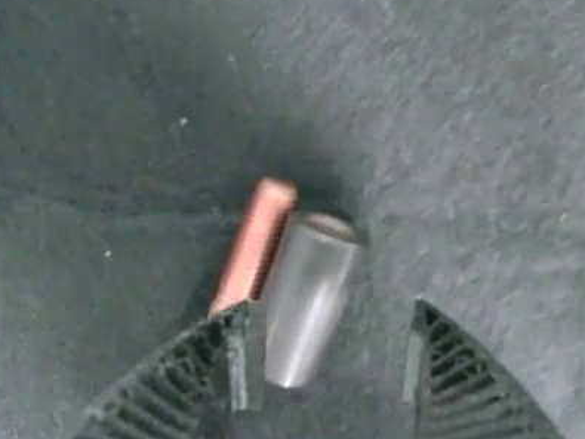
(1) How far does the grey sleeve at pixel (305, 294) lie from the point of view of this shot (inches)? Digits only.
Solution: 5.5
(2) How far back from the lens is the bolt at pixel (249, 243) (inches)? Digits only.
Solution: 5.9
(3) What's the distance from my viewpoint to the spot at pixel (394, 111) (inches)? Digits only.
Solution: 5.5
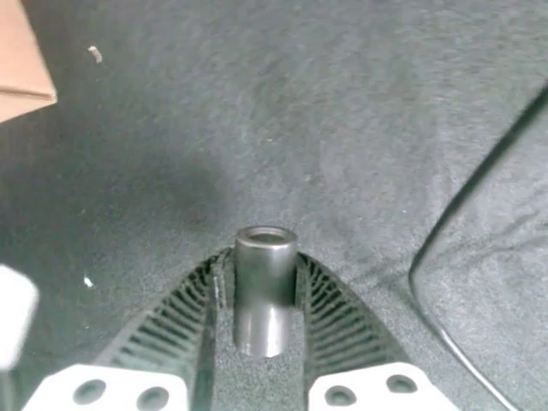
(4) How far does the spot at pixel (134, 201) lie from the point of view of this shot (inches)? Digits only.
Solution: 6.9
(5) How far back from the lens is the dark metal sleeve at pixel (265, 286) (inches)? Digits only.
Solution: 4.5
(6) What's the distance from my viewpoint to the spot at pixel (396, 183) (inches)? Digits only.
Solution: 6.3
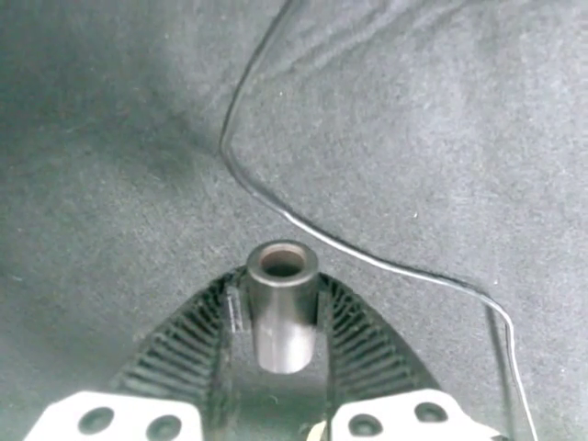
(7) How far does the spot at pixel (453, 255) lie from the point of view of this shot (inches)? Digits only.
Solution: 7.6
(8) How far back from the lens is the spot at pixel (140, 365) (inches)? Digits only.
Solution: 3.4
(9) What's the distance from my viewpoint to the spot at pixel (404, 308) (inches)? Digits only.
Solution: 8.2
